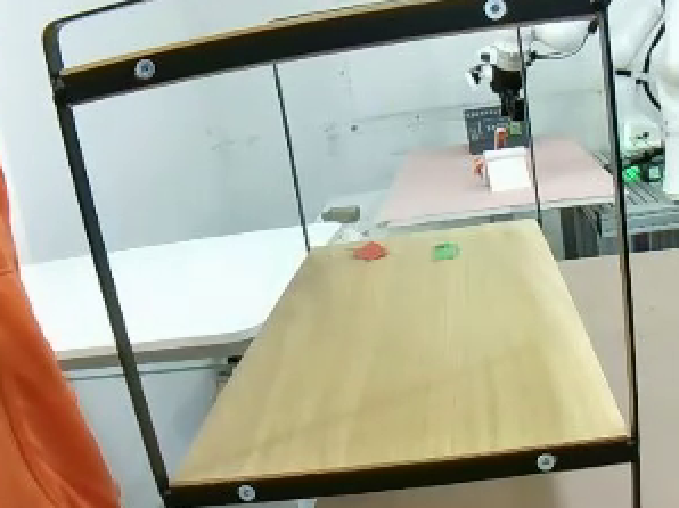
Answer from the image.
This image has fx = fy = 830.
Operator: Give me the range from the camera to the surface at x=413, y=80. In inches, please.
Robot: Roughly 138.2 inches
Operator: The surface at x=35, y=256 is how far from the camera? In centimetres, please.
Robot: Roughly 193.4 centimetres
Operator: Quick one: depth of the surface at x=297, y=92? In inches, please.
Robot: Roughly 141.1 inches
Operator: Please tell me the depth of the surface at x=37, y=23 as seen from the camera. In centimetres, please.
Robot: Roughly 206.8 centimetres
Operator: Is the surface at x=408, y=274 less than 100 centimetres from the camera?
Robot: Yes
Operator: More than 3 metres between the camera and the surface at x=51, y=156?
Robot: No
